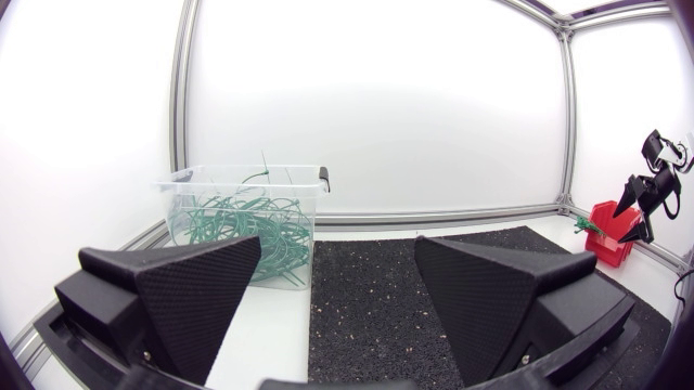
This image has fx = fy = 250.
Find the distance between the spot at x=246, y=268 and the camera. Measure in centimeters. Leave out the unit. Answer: 8.9
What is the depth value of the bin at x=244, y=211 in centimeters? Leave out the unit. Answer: 31.7
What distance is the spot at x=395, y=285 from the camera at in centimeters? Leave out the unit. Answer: 35.5
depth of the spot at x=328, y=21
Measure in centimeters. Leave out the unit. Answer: 54.4
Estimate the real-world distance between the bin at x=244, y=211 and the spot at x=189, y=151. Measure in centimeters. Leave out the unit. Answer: 40.7
